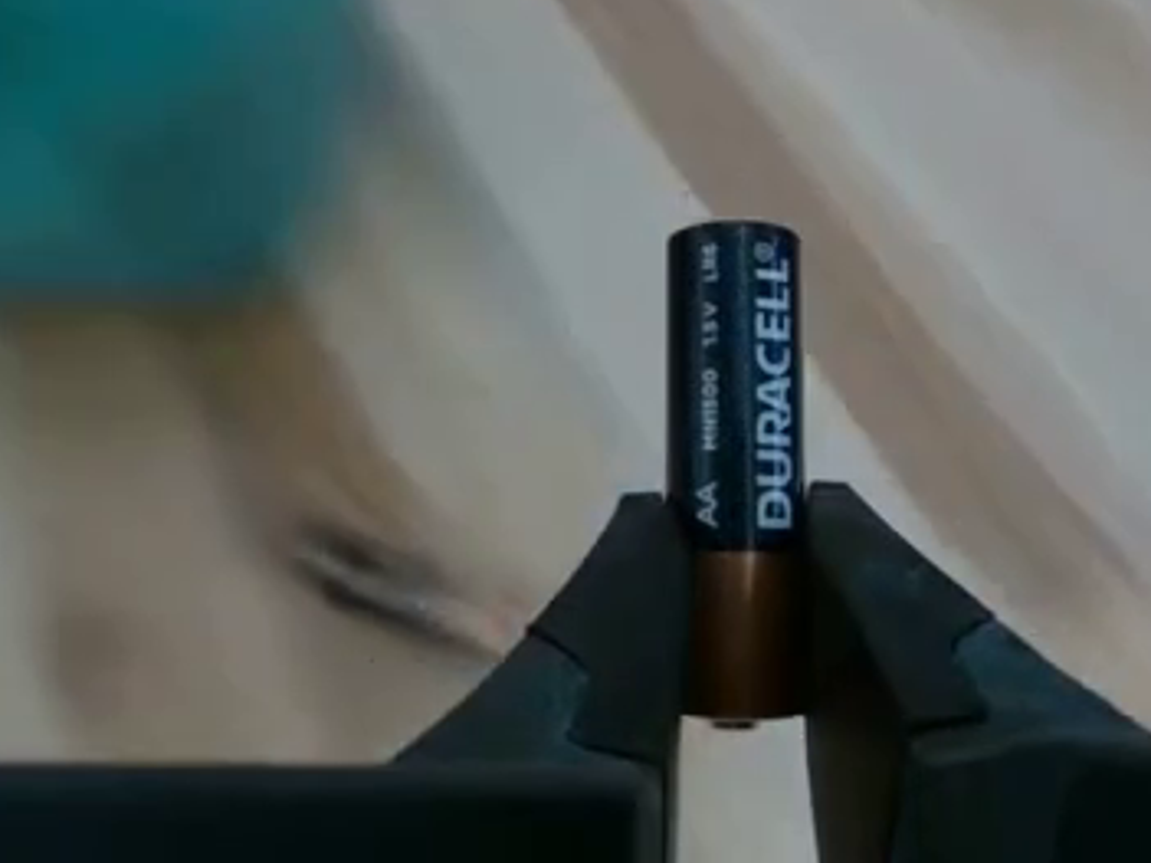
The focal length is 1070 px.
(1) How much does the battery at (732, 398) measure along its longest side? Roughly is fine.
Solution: 5 centimeters
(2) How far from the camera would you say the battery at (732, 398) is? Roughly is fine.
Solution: 10 centimeters
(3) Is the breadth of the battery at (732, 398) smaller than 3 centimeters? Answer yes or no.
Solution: yes
